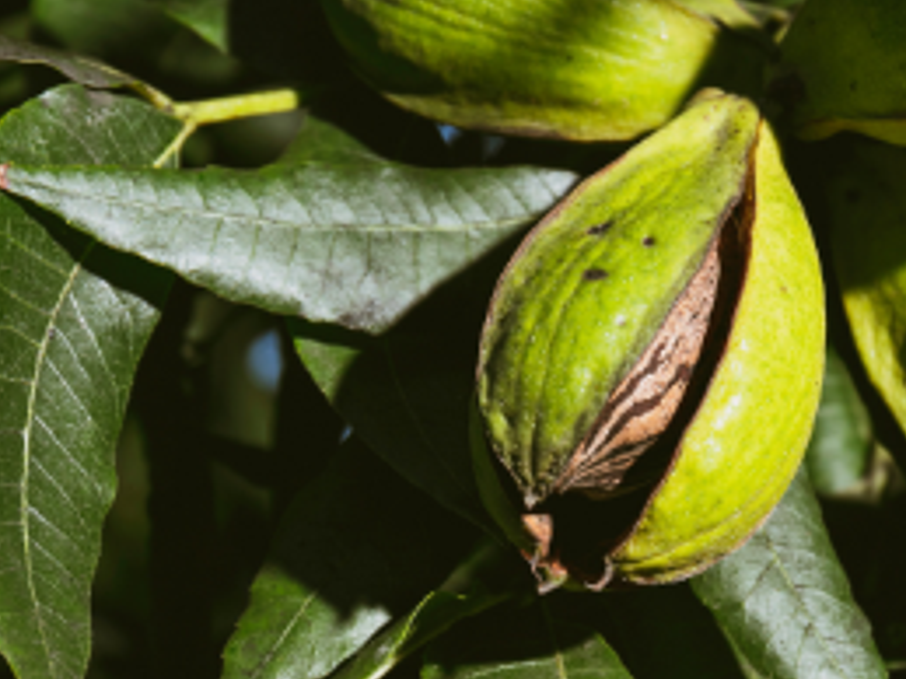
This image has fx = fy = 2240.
From one end to the other, the green pecan husk seen at column 652, row 358 is roughly 1.8 inches.
The real width of the green pecan husk seen at column 652, row 358 is roughly 1.2 inches.
The distance between the lens and the green pecan husk seen at column 652, row 358 is 7.9 inches.
